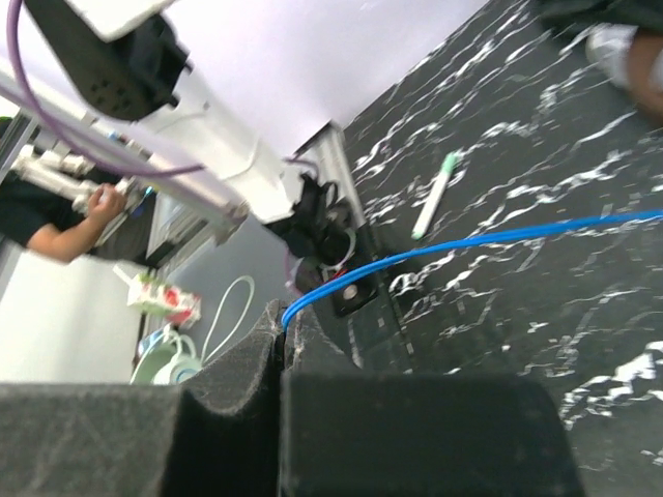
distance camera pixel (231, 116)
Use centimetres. Approx. 46.7 centimetres
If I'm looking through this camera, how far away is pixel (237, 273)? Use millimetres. Approx. 841 millimetres
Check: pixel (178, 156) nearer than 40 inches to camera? Yes
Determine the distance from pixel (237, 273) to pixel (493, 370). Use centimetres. Approx. 53.0 centimetres
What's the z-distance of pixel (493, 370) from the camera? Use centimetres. Approx. 43.5 centimetres
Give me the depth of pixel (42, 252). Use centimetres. Approx. 132.8 centimetres
